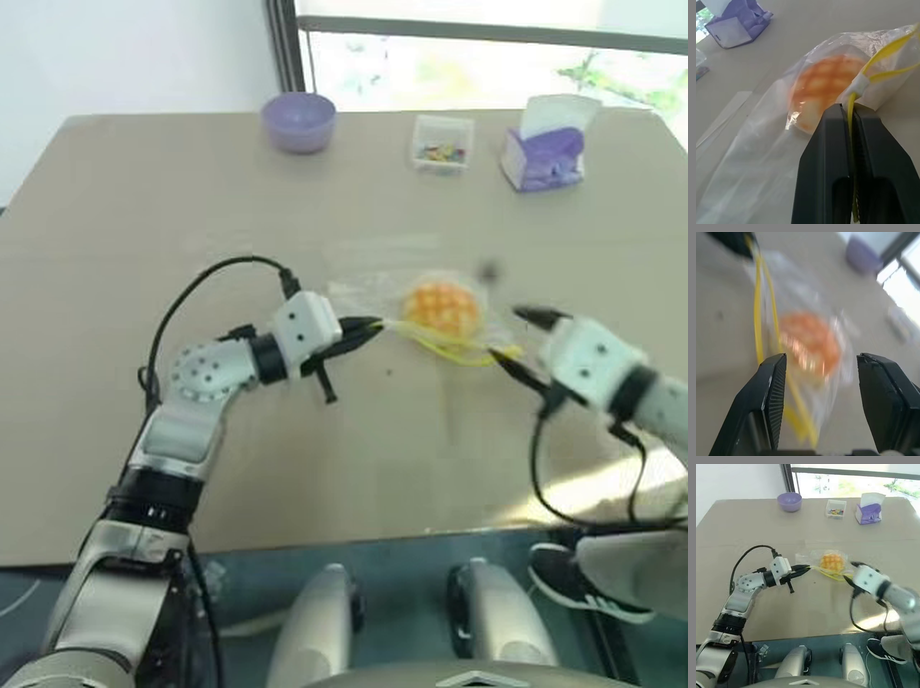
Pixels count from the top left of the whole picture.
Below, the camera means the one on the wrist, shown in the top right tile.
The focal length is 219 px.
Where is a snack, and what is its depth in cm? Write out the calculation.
Position in the image: (826, 84)
Opposite edges: (792, 123), (843, 55)
Span in pixels = sqrt((843 - 792)^2 + (123 - 55)^2) = 85 px
True span ≈ 7.9 cm
Distance from the camera = focal length * true span / span in pixels = 219 * 7.9 / 85 = 20.4 cm
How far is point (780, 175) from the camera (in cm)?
17.5
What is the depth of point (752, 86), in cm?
31.0
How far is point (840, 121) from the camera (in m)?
0.076
